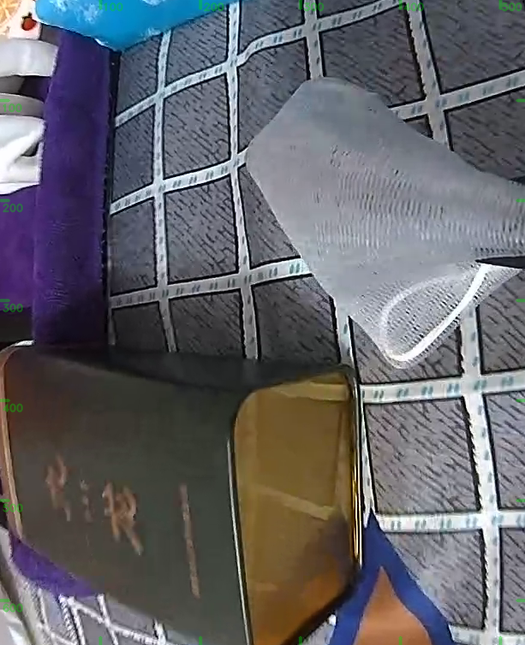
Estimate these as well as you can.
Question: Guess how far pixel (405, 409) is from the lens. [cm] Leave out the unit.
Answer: 15.1

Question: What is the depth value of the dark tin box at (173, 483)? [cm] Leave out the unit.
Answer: 12.2

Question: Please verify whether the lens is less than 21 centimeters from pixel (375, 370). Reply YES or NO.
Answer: YES

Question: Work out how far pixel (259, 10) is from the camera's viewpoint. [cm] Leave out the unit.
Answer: 18.1

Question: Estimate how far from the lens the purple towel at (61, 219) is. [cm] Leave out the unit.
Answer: 20.9

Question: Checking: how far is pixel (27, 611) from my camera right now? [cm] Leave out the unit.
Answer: 30.4

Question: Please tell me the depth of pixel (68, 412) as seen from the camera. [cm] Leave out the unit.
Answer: 14.9

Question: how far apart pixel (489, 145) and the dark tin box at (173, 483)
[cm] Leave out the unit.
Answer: 12.4

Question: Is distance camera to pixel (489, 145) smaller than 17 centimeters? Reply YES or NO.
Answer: YES

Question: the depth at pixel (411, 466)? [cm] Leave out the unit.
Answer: 15.1

